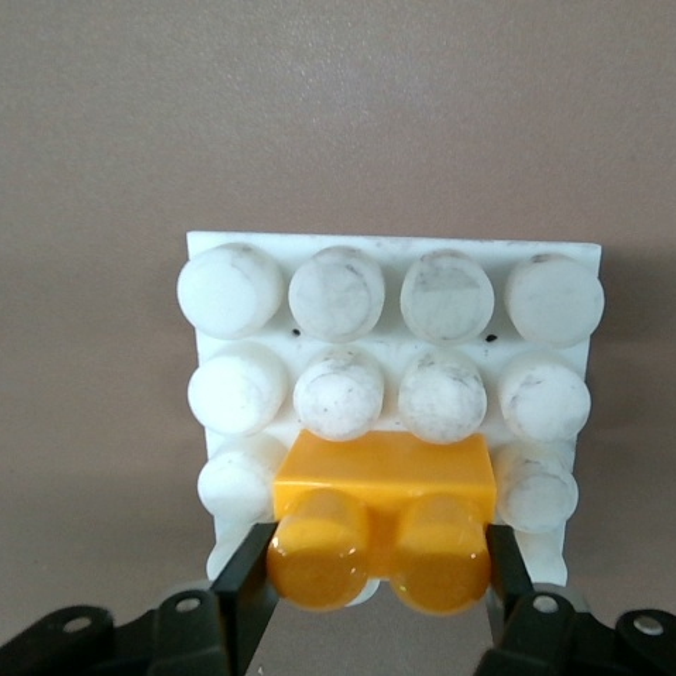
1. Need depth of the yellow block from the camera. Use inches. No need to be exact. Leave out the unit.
6
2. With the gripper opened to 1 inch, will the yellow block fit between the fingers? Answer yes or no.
No
